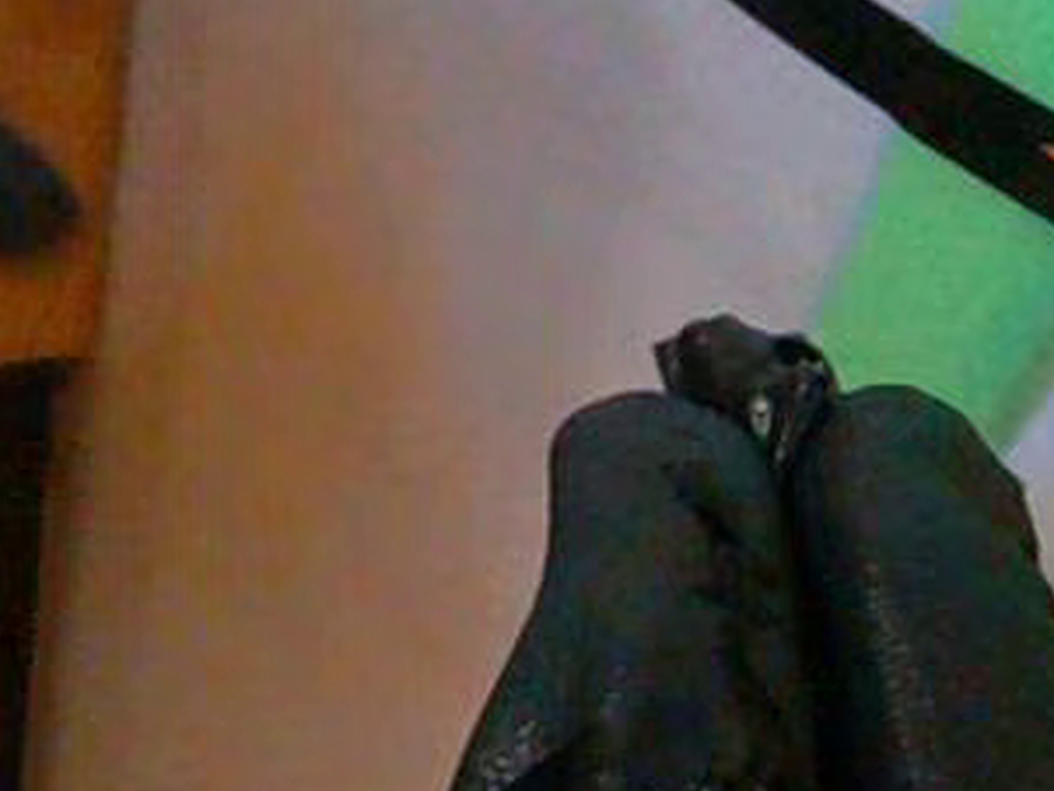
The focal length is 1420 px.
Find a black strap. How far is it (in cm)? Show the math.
Pixel: (971, 117)
Edges: (897, 120), (941, 49)
Span in the image = √((941 − 897)² + (120 − 49)²) = 84 px
True span ≈ 1.7 cm
Distance from the camera = focal length × true span / span in the image = 1420 × 1.7 / 84 = 28.7 cm
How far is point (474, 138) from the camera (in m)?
0.39
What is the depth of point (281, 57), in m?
0.45
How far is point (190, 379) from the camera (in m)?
0.54
